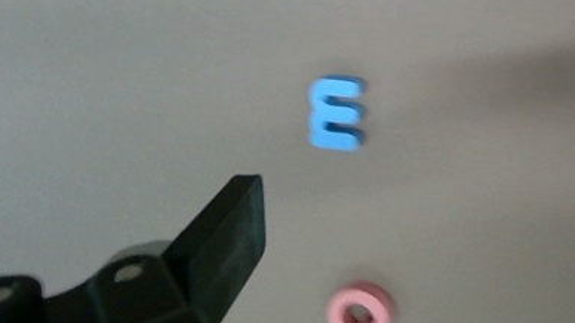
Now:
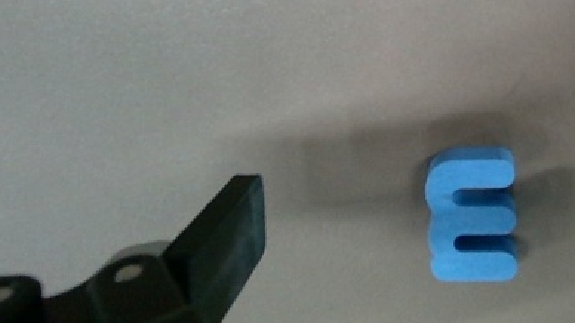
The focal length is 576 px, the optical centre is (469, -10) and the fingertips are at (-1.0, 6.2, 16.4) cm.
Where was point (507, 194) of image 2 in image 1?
[355, 102]
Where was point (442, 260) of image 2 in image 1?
[316, 134]
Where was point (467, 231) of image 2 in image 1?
[330, 120]
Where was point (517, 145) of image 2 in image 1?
[364, 76]
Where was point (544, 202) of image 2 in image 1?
[377, 110]
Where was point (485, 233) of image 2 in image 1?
[340, 122]
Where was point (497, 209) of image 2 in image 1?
[348, 110]
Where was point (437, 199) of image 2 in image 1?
[315, 99]
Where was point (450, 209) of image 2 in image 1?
[322, 106]
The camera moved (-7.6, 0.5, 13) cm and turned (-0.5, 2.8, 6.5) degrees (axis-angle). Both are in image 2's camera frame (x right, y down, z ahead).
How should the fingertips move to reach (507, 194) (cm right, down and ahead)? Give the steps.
In image 1: (355, 102)
Lens distortion: small
With the camera's turn undone = (355, 102) rotated by (0.5, -2.8, -6.5) degrees = (339, 112)
Parallax in x = 339 - 507 = -168 px
Pixels from centre = 339 - 469 = -130 px
Depth = (focal length · move right - pixels from centre · move ahead) / parallax = (576 · (-7.6) - (-130) · 13) / (-168) = (-4377.6 - (-1690)) / (-168) = -2687.6 / (-168) = 16.0 cm
Right of the camera = (x - centre x) · depth / focal length = (507 - 469) · 16.0 / 576 = 1.1 cm
Down from the camera = (y - centre y) · depth / focal length = (194 - (-10)) · 16.0 / 576 = 5.7 cm
From the fingertips = (right, down, depth) - fingertips = (1.1, 5.7, 16.0) - (-1.0, 6.2, 16.4) = (2.1, -0.5, -0.4) cm
Would closing now pinch that exact spot? maybe
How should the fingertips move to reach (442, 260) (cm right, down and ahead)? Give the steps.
In image 1: (316, 134)
Lens distortion: small
With the camera's turn undone = (316, 134) rotated by (0.5, -2.8, -6.5) degrees = (303, 149)
Parallax in x = 303 - 442 = -139 px
Pixels from centre = 303 - 469 = -166 px
Depth = (focal length · move right - pixels from centre · move ahead) / parallax = (576 · (-7.6) - (-166) · 13) / (-139) = (-4377.6 - (-2158)) / (-139) = -2219.6 / (-139) = 16.0 cm
Right of the camera = (x - centre x) · depth / focal length = (442 - 469) · 16.0 / 576 = -0.8 cm
Down from the camera = (y - centre y) · depth / focal length = (260 - (-10)) · 16.0 / 576 = 7.5 cm
From the fingertips = (right, down, depth) - fingertips = (-0.8, 7.5, 16.0) - (-1.0, 6.2, 16.4) = (0.2, 1.3, -0.4) cm
Would closing now pinch that exact spot? maybe
